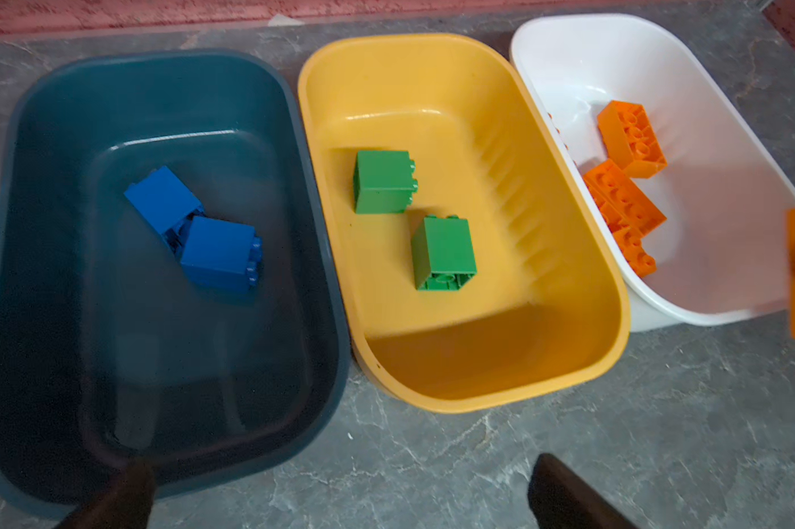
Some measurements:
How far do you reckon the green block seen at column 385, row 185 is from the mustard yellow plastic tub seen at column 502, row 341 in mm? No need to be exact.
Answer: ~130 mm
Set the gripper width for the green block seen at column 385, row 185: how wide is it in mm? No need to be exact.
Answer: ~45 mm
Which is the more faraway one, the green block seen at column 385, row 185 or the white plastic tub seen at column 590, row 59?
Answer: the white plastic tub
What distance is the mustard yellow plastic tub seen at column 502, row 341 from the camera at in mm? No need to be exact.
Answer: ~266 mm
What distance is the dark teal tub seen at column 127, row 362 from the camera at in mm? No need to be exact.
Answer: ~234 mm
